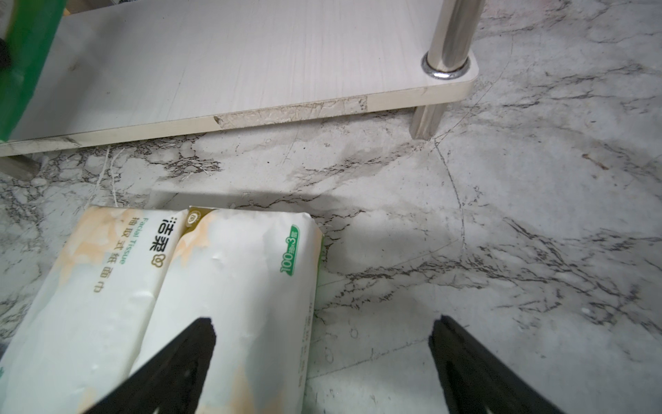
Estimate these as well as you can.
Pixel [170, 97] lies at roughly 0.198 meters from the camera.
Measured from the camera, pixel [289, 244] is 0.138 meters away.
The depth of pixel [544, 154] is 0.193 meters.
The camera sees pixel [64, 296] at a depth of 0.146 meters.
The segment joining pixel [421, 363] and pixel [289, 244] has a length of 0.113 meters.
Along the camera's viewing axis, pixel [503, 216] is 0.179 meters out.
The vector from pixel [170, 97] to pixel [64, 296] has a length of 0.152 meters.
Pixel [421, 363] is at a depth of 0.150 meters.
